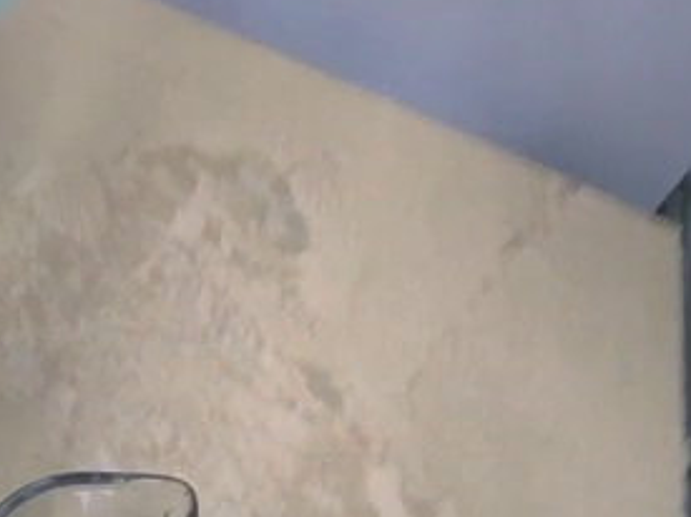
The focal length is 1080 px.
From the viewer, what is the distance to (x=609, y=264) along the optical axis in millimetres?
494

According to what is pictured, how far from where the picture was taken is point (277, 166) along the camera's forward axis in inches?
17.70

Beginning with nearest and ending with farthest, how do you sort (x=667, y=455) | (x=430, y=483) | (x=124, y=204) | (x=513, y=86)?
1. (x=430, y=483)
2. (x=124, y=204)
3. (x=667, y=455)
4. (x=513, y=86)

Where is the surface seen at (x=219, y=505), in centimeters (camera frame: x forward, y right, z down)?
(33.5, -4.0, 7.8)

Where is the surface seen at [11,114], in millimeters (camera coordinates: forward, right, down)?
(410, -129, -56)

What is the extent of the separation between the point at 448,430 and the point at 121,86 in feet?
0.627

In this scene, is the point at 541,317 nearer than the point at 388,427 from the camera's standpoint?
No

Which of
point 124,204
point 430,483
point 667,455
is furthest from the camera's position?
point 667,455

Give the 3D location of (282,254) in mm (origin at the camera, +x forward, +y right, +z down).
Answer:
(419, -25, -1)

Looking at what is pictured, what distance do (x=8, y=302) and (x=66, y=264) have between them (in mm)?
28

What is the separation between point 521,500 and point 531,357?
68 millimetres

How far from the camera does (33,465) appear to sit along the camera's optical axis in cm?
31.7

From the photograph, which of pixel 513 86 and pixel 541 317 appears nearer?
pixel 541 317

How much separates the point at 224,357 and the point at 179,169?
0.296 feet

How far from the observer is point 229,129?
0.454m

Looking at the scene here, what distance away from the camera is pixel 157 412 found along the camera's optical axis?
347 mm

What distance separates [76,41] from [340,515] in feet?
0.758

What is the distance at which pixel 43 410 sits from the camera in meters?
0.331

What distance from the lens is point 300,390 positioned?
37.9 centimetres

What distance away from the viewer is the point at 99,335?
35.9 cm

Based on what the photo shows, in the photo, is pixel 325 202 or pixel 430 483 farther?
pixel 325 202

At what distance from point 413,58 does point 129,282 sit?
19.8cm

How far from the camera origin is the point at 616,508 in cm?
40.3
